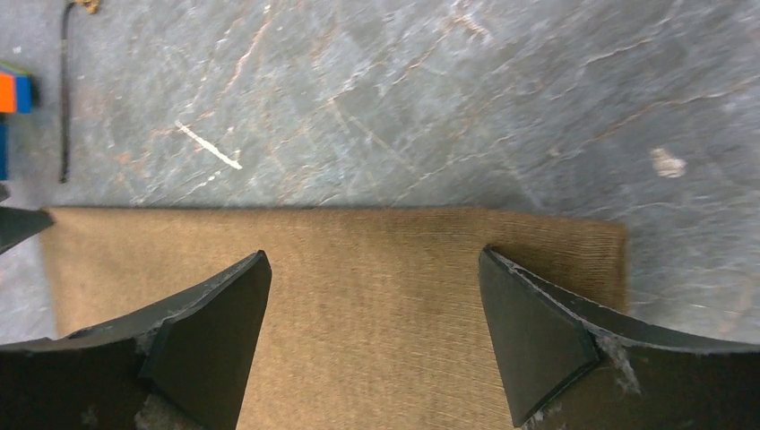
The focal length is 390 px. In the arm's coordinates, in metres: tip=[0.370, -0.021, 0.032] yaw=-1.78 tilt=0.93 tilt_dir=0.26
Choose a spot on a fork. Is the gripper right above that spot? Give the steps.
Fork: pixel (64, 90)
Going straight down, the gripper lands at: (405, 249)
Error right in the picture ≈ -0.335 m
Error up in the picture ≈ 0.108 m
Picture right, in the arm's axes = (cos(yaw), sin(yaw)) = (cos(-1.78), sin(-1.78)) = (-0.208, -0.978)
Picture up, in the arm's axes = (-sin(yaw), cos(yaw)) = (0.978, -0.208)
Move = error right · picture right + error up · picture up = -0.335 · (-0.208, -0.978) + 0.108 · (0.978, -0.208) = (0.175, 0.305) m
Target = tip + move = (0.370, -0.021) + (0.175, 0.305) = (0.545, 0.284) m
Distance to move = √(0.175² + 0.305²) = 0.352 m
Lined up (within 0.02 m)? 0.352 ≥ 0.02, so no
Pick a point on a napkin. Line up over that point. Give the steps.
Napkin: pixel (376, 296)
Going straight down, the gripper lands at: (405, 249)
Error right in the picture ≈ -0.015 m
Error up in the picture ≈ -0.025 m
Picture right, in the arm's axes = (cos(yaw), sin(yaw)) = (cos(-1.78), sin(-1.78)) = (-0.208, -0.978)
Picture up, in the arm's axes = (-sin(yaw), cos(yaw)) = (0.978, -0.208)
Move = error right · picture right + error up · picture up = -0.015 · (-0.208, -0.978) + (-0.025) · (0.978, -0.208) = (-0.021, 0.020) m
Target = tip + move = (0.370, -0.021) + (-0.021, 0.020) = (0.349, -0.001) m
Distance to move = √((-0.021)² + 0.020²) = 0.029 m
Lined up to begin with (within 0.02 m)? 0.029 ≥ 0.02, so no
